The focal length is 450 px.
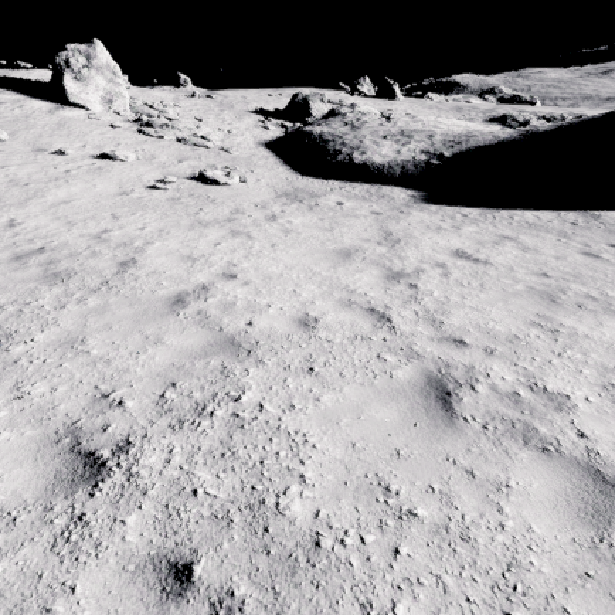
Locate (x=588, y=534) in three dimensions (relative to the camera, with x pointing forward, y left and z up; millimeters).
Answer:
(2652, -1859, -1500)

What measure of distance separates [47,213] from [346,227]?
7314 mm

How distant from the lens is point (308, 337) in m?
5.73

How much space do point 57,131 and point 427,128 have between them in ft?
56.3

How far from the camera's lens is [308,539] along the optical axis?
9.22 ft

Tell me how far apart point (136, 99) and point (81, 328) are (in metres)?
26.5

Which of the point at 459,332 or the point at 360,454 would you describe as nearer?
the point at 360,454

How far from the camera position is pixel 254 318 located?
6.36m

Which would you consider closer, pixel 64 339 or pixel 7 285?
pixel 64 339

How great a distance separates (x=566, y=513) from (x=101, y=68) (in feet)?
98.0

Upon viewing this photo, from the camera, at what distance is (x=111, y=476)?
3.49 m

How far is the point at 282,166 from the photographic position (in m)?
22.3

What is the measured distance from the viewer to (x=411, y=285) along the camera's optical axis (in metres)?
7.83

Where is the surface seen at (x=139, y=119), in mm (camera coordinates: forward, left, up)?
(24880, 8092, 9095)

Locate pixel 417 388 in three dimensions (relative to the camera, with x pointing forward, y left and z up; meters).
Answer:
(4.49, -1.13, -0.84)

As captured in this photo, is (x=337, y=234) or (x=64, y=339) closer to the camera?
(x=64, y=339)

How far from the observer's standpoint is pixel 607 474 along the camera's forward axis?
318 centimetres

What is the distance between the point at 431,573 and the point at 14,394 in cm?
419

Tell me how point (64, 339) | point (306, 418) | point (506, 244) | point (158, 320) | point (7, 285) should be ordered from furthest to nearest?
point (506, 244) → point (7, 285) → point (158, 320) → point (64, 339) → point (306, 418)

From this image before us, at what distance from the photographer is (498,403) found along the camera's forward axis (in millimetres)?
4194

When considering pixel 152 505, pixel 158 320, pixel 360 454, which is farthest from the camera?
pixel 158 320

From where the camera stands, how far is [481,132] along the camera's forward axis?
2251cm

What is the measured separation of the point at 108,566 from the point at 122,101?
27.6m
